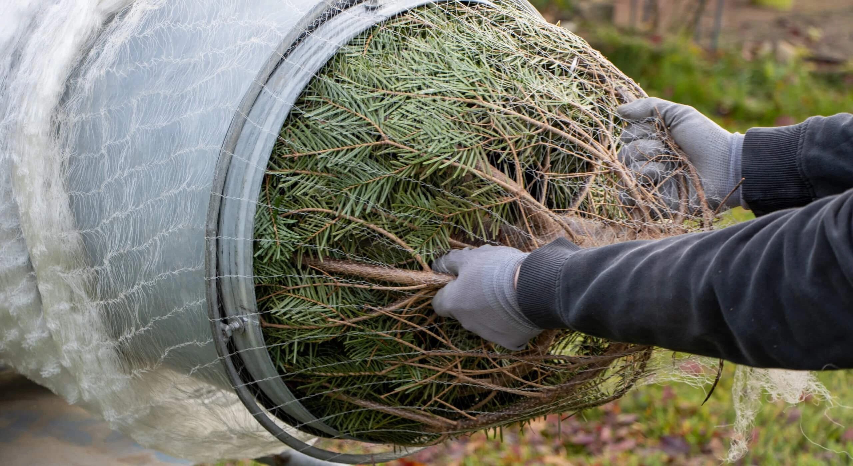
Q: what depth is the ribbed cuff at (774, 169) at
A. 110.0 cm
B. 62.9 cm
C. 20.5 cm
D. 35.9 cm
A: A
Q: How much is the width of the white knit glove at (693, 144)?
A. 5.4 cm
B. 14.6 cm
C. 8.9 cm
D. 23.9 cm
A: C
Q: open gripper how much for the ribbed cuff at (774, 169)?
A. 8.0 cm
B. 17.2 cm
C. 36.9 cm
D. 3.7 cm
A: A
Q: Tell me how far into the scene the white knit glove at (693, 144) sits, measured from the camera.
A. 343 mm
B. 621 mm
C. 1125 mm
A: C
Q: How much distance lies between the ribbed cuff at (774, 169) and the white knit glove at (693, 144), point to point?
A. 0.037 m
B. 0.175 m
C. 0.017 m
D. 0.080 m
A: D
